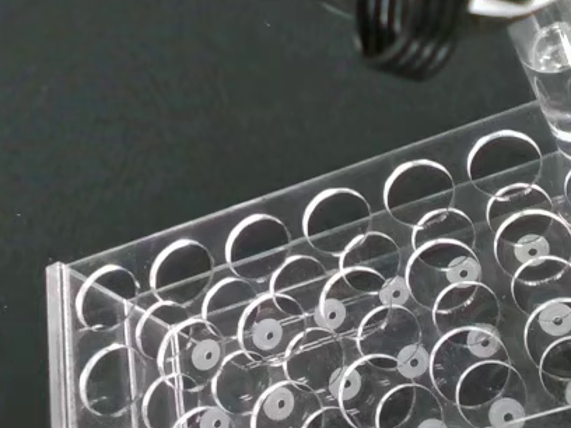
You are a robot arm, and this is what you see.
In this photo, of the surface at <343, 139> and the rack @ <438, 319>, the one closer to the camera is the rack @ <438, 319>.
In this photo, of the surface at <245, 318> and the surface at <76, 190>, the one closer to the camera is the surface at <245, 318>.
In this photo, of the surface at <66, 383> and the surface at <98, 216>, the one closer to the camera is the surface at <66, 383>.
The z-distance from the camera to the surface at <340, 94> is 335 millimeters.
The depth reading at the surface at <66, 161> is 371 millimeters.
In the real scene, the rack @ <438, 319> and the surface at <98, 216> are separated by 151 millimeters, point to point.
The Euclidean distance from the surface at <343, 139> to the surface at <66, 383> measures 140 millimeters.
